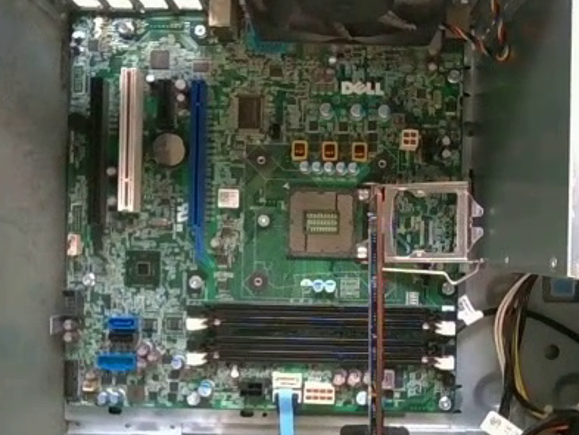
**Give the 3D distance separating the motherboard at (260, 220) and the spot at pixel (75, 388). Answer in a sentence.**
The distance from the motherboard at (260, 220) to the spot at pixel (75, 388) is 0.154 meters.

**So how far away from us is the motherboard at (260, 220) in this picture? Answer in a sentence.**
Relative to the camera, the motherboard at (260, 220) sits at a depth of 0.361 meters.

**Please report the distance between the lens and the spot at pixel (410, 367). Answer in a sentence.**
The z-distance from the camera to the spot at pixel (410, 367) is 0.353 meters.

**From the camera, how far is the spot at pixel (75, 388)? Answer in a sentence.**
The estimated depth of the spot at pixel (75, 388) from the camera is 0.362 meters.

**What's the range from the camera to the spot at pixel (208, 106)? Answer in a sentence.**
Looking through the camera, the spot at pixel (208, 106) is about 0.372 meters away.

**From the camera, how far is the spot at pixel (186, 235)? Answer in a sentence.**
The range from the camera to the spot at pixel (186, 235) is 0.368 meters.

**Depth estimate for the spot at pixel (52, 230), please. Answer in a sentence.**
Relative to the camera, the spot at pixel (52, 230) sits at a depth of 0.359 meters.

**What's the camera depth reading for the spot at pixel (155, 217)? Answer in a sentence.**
Relative to the camera, the spot at pixel (155, 217) sits at a depth of 0.368 meters.

